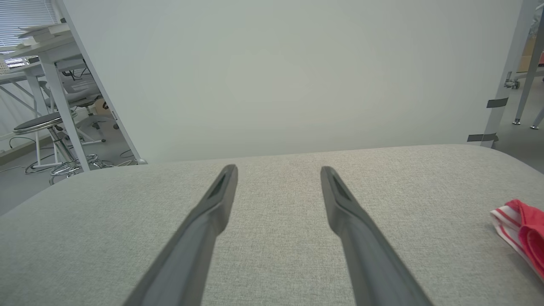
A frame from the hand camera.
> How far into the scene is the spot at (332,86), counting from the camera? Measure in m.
0.564m.
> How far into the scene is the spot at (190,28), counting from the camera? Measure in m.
0.569m.
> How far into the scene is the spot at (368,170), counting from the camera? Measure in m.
0.354m.
